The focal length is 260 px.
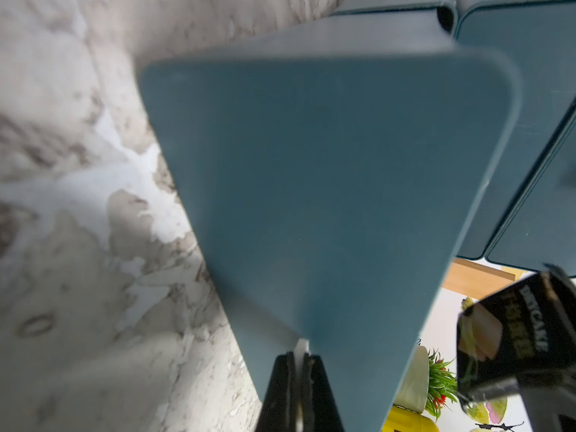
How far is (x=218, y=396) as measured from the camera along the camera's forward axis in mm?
110

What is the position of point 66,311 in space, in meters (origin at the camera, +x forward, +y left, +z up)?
(0.051, 0.043, -0.017)

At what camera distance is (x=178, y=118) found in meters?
0.058

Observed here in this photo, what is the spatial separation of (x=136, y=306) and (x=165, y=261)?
0.012 metres

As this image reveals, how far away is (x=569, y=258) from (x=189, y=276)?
275 millimetres

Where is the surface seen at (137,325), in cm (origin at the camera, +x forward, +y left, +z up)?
(6.6, 3.8, -2.6)

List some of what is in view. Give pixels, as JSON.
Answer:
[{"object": "black cookie packet", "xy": [500, 335]}]

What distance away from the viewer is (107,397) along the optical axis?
61 mm

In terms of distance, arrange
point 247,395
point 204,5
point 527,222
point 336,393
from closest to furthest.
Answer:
point 204,5
point 336,393
point 247,395
point 527,222

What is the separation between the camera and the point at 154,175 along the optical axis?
6.5cm

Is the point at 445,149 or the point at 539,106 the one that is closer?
the point at 445,149

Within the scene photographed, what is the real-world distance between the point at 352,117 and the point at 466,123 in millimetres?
18

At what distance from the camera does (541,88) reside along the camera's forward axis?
5.36 inches

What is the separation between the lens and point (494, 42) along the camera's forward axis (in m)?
0.128

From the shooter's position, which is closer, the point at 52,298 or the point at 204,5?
the point at 52,298

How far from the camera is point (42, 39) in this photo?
42mm

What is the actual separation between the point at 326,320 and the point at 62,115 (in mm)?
79

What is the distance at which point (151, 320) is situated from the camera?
7.0cm
